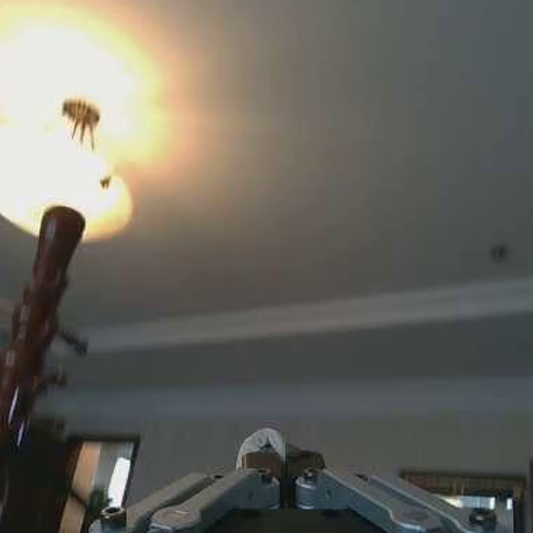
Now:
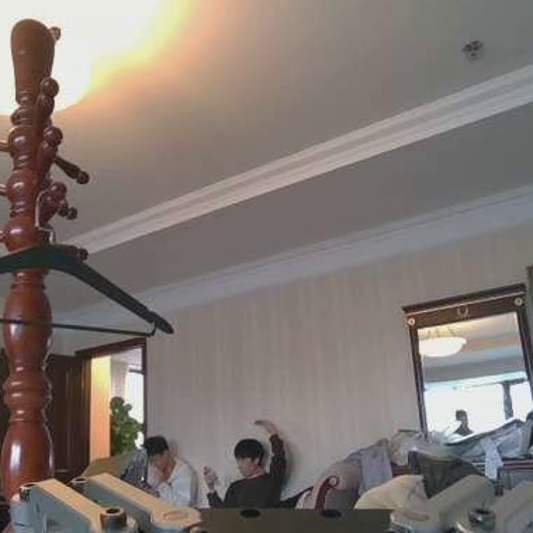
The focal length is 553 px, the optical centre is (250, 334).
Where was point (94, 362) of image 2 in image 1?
[84, 447]
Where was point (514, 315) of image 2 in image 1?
[510, 506]
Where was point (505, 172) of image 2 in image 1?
[519, 361]
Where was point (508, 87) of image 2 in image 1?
[529, 290]
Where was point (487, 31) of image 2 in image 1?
[514, 240]
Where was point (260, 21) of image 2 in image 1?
[301, 193]
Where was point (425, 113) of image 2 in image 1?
[447, 295]
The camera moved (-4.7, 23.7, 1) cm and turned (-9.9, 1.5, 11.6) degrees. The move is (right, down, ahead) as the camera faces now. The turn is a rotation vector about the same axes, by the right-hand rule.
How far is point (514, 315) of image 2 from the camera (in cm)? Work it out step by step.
Match in image 1: (510, 506)
Lens distortion: small
Without the rotation = (510, 506) rotated by (9.9, -1.5, -11.6) degrees = (504, 354)
Shift in y = 354 - 315 = 39 px
Pixels from centre = 354 - 334 = 20 px
Depth = (focal length · move down - pixels from centre · move ahead) / shift = (553 · 23.7 - 20 · 1) / 39 = (13106.1 - 20) / 39 = 13086.1 / 39 = 335.5 cm
